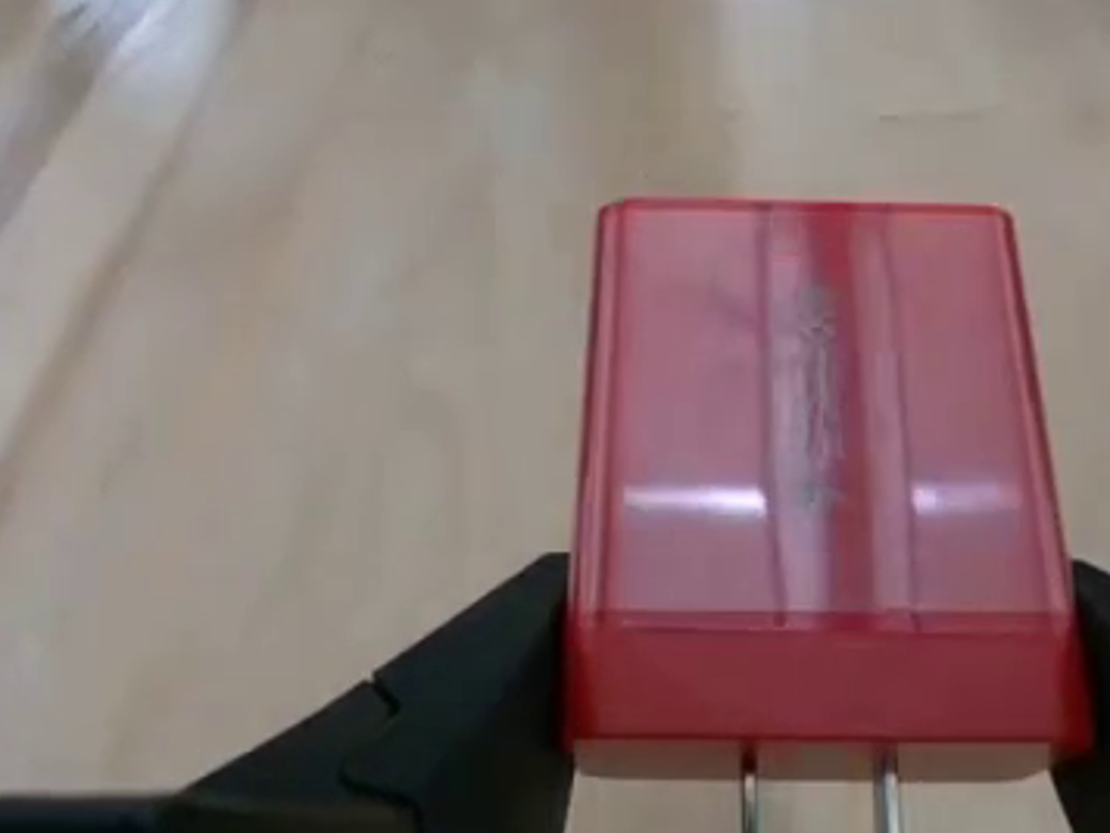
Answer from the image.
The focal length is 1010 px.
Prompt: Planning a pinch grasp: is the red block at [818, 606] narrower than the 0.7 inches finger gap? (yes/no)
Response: No

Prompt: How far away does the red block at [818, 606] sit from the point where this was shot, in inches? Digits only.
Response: 3.4

